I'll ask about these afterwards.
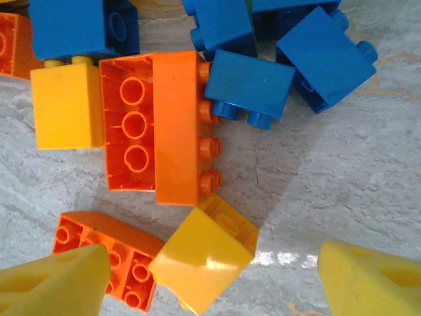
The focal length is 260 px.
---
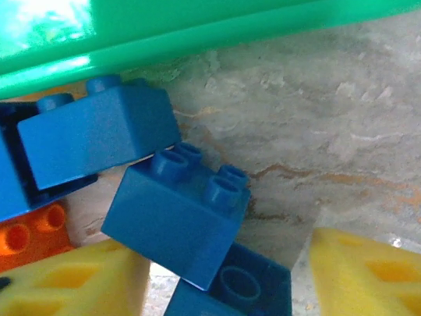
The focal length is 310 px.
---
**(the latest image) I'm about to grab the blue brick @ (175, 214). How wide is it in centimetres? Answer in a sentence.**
The true width of the blue brick @ (175, 214) is 3.0 centimeters.

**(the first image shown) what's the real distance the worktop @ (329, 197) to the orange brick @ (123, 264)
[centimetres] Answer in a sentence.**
The worktop @ (329, 197) and the orange brick @ (123, 264) sit about 10.9 centimeters from each other.

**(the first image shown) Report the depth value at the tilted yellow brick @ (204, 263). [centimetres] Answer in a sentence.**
The distance between the lens and the tilted yellow brick @ (204, 263) is 10.8 centimeters.

